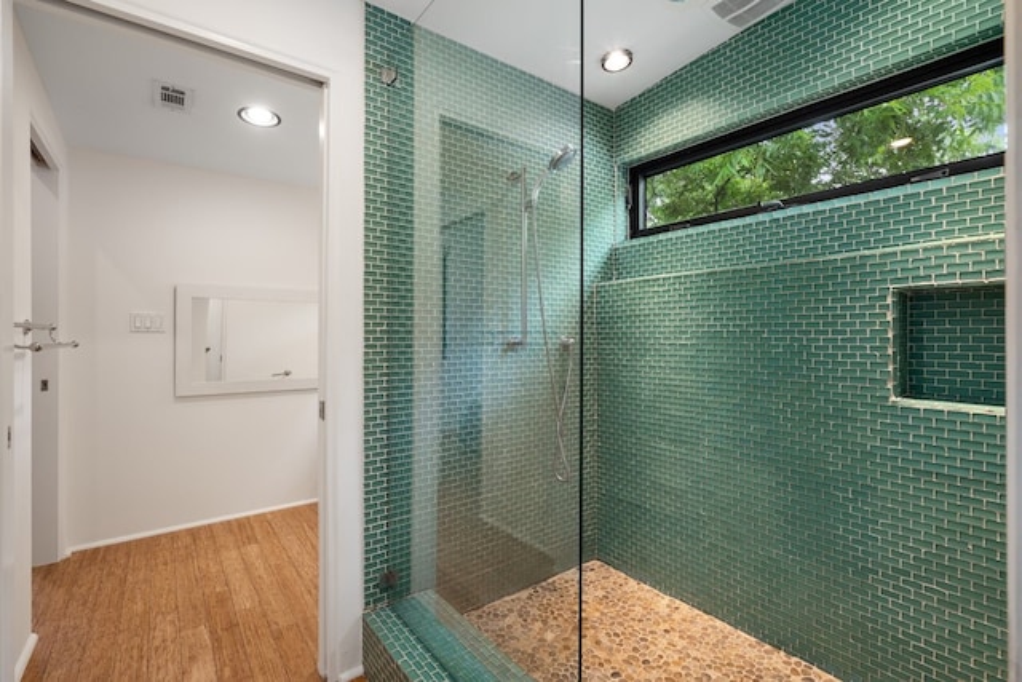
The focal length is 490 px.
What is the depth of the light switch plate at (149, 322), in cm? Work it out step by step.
Edge pixels: (129, 322), (164, 322)
Actual size ≈ 20.7 cm
Size in pixels = 164 - 129 = 35 px
Distance = focal length · actual size / size in pixels = 490 · 20.7 / 35 = 289.8 cm
